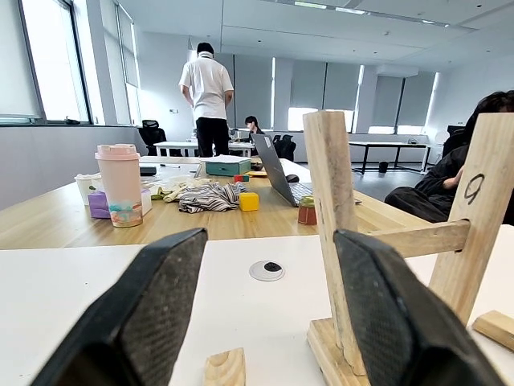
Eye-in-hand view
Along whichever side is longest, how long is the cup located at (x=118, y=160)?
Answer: Best guess, 166 millimetres.
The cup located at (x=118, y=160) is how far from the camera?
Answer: 479 millimetres.
